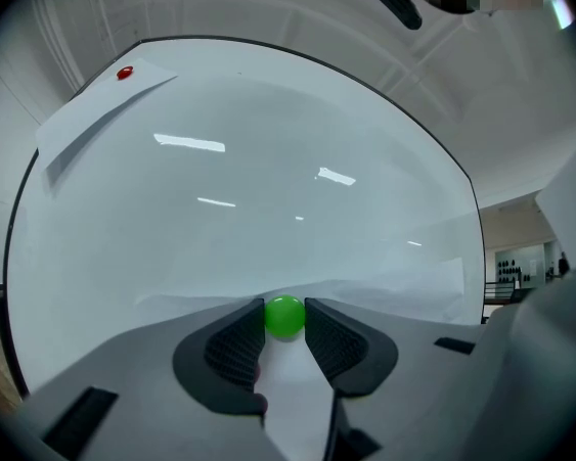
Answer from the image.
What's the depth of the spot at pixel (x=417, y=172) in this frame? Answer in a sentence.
The image puts the spot at pixel (x=417, y=172) at a depth of 22.0 centimeters.
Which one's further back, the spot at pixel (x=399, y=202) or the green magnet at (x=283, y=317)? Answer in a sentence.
In terms of distance to the camera, between the spot at pixel (x=399, y=202) and the green magnet at (x=283, y=317) the larger belongs to the spot at pixel (x=399, y=202).
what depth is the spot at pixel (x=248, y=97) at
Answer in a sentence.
The camera depth at the spot at pixel (x=248, y=97) is 14.6 centimeters.
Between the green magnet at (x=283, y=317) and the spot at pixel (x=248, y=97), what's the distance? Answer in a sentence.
The distance of the green magnet at (x=283, y=317) from the spot at pixel (x=248, y=97) is about 23.0 centimeters.
